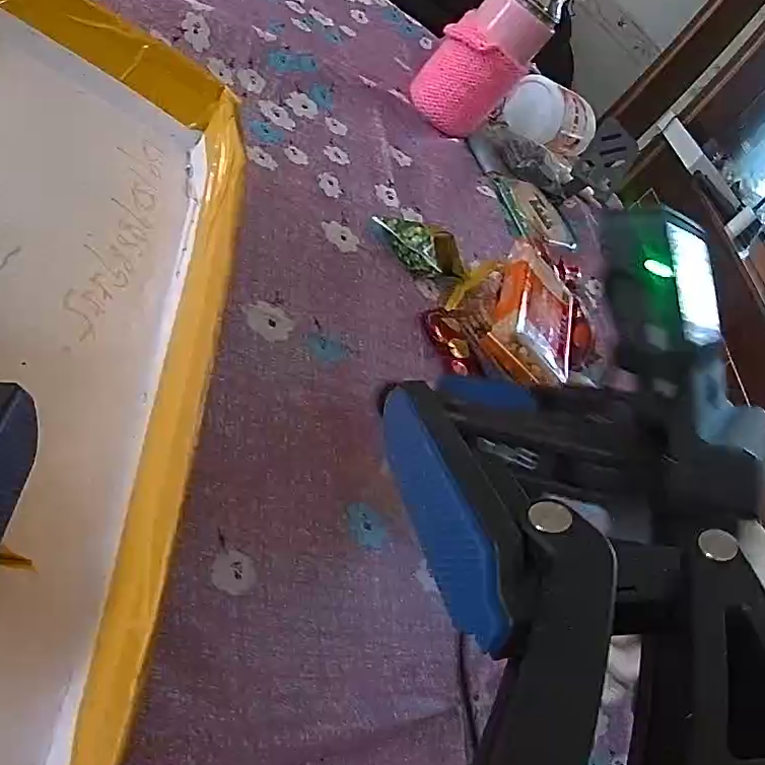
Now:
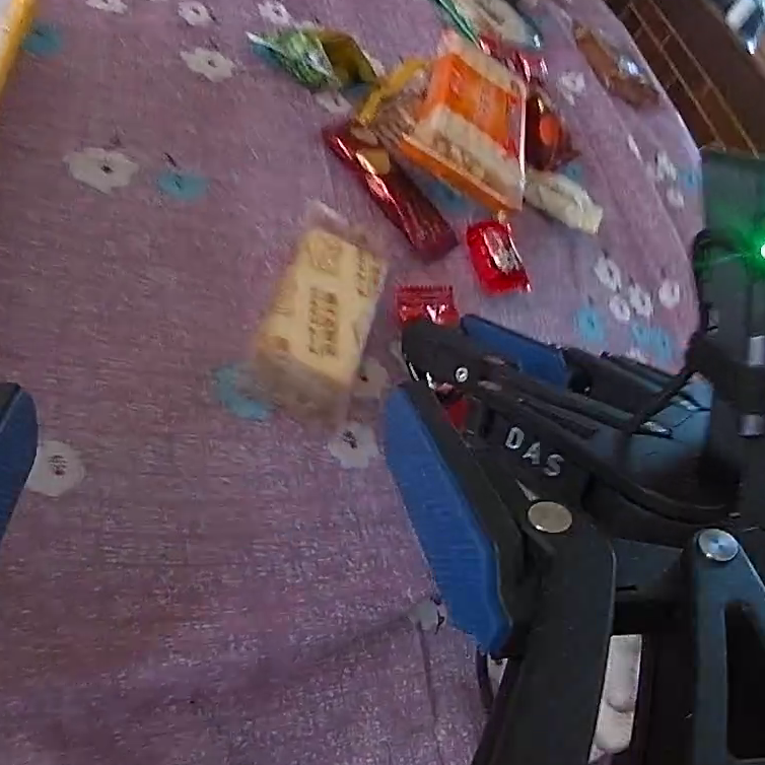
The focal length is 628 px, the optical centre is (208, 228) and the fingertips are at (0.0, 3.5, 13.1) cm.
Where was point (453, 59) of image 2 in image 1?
[523, 266]
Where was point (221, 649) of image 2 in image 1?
[347, 720]
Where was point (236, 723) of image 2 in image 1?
out of view
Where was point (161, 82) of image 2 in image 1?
[308, 248]
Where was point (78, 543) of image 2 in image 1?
[250, 633]
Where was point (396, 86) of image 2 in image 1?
[475, 282]
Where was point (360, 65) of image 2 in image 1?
[454, 260]
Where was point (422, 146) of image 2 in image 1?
[500, 344]
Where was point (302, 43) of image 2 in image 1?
[419, 235]
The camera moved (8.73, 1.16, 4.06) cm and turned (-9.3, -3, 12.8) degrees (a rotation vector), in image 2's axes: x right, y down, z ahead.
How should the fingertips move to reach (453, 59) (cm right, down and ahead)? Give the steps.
In image 1: (523, 266)
Lens distortion: too large to triangulate
Depth by eye ≈ 31.9 cm
Right of the camera ≈ 13.5 cm
Down from the camera ≈ -9.3 cm
Offset = (right, down, depth) − fingertips = (13.5, -9.3, 31.9) − (0.0, 3.5, 13.1) = (13.5, -12.8, 18.8) cm
Is that point where the fingertips would close? no
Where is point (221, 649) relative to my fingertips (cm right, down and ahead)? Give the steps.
In image 1: (347, 720)
Lens distortion: too large to triangulate
Depth by eye ≈ 14.3 cm
Right of the camera ≈ 0.4 cm
Down from the camera ≈ 11.5 cm
Offset = (right, down, depth) − fingertips = (0.4, 11.5, 14.3) − (0.0, 3.5, 13.1) = (0.4, 8.0, 1.2) cm
Is that point where the fingertips would close? no
